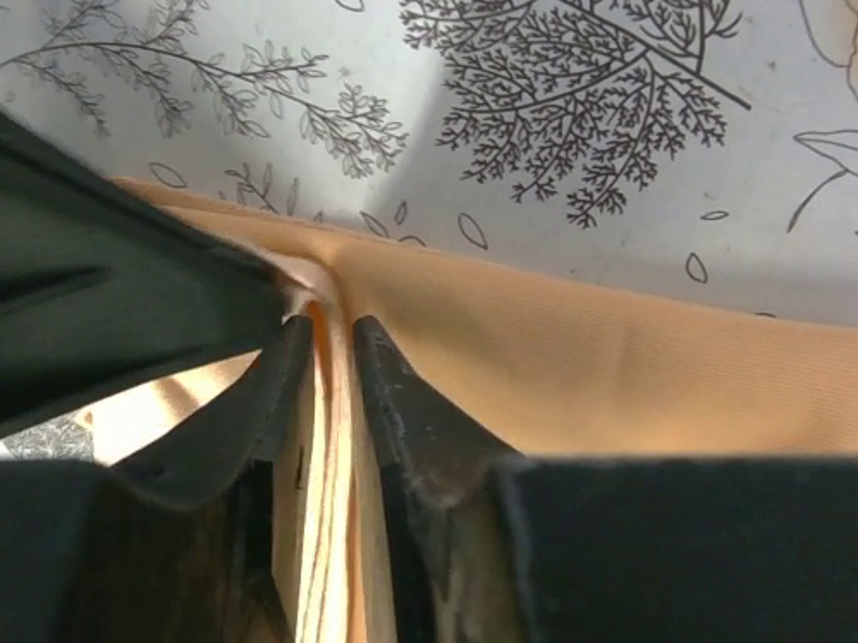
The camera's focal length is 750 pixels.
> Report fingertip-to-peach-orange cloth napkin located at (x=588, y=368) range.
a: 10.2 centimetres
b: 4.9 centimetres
b
